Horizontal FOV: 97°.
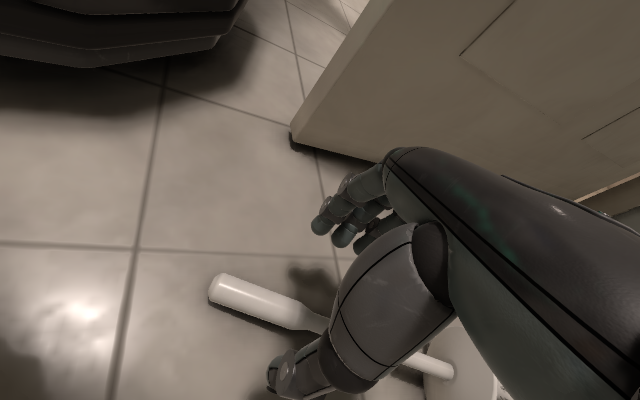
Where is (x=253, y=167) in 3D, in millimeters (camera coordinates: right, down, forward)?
(-80, -39, 340)

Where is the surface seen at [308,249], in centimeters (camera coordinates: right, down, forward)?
(-1.3, 5.6, 32.2)

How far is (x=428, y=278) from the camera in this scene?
82 millimetres

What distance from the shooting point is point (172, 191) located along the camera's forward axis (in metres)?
0.27

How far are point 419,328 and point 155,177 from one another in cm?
26.9

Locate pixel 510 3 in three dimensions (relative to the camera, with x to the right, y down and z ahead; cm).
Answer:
(18.2, -18.7, 27.0)

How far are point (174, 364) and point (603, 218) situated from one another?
251 mm

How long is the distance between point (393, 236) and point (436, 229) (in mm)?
13

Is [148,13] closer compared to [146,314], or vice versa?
[146,314]

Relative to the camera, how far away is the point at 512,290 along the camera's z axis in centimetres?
5.9

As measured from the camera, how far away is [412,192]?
104 mm

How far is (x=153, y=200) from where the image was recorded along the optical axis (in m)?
0.26

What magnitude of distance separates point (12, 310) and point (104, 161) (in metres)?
0.13

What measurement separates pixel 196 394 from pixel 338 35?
29.25 inches

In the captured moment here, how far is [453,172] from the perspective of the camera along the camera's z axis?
0.313 ft

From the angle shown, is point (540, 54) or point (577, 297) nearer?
point (577, 297)

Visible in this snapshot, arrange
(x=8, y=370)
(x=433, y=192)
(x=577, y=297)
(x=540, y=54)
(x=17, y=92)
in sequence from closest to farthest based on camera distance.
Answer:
(x=577, y=297) → (x=433, y=192) → (x=8, y=370) → (x=17, y=92) → (x=540, y=54)

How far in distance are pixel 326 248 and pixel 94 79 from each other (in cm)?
30.1

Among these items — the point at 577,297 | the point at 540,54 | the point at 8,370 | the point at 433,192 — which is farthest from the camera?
the point at 540,54

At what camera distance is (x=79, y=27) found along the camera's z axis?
211mm

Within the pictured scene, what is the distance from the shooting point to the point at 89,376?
18.1 centimetres

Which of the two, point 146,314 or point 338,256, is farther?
point 338,256

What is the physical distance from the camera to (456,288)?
7.2cm
